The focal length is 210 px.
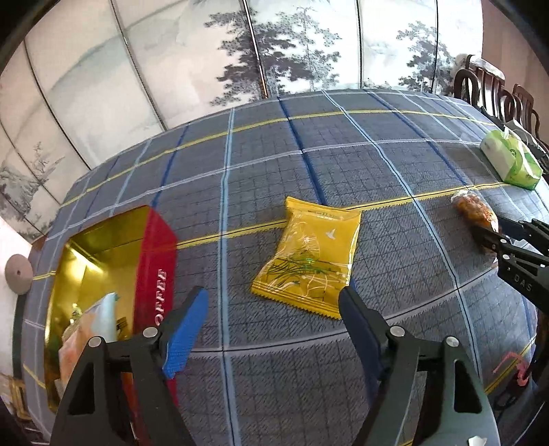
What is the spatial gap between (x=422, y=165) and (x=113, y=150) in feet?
3.885

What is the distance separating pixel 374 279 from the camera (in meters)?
0.153

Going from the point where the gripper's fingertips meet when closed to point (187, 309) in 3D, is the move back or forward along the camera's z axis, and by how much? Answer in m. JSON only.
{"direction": "back", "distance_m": 0.043}

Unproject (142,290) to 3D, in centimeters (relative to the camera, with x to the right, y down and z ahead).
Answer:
(-9.7, 4.2, 13.0)

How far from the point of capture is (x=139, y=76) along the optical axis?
1.839 ft

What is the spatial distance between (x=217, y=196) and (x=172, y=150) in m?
0.190

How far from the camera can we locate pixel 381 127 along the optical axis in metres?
0.276

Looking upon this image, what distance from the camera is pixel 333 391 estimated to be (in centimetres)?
11.1

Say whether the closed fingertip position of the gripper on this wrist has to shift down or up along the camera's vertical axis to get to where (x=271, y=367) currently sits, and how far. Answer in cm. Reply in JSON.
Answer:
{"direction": "down", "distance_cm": 6.1}

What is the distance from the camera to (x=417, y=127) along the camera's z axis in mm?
270

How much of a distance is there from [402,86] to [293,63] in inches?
24.67

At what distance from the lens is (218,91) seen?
71.3 cm

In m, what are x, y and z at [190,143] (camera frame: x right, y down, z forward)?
(-0.147, -0.159, 0.333)

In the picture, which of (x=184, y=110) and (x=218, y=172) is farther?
(x=184, y=110)

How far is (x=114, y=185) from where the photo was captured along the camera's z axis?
31.9 centimetres

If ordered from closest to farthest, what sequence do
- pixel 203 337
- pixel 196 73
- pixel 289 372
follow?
pixel 289 372
pixel 203 337
pixel 196 73

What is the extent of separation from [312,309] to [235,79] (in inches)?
34.66

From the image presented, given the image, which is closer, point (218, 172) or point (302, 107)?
point (218, 172)

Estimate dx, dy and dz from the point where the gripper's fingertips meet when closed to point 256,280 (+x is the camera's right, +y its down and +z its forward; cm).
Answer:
(-1.3, 0.2, 3.2)

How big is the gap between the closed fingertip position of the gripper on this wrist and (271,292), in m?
0.030

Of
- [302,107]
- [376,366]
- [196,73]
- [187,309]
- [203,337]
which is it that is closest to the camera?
[376,366]

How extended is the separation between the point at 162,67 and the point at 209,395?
992 mm

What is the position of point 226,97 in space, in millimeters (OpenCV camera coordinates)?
(-199, -571, 744)

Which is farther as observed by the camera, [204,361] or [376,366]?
[204,361]

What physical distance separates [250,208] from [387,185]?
0.153m

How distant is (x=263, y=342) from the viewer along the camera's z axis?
0.141 metres

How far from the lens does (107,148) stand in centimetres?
74.7
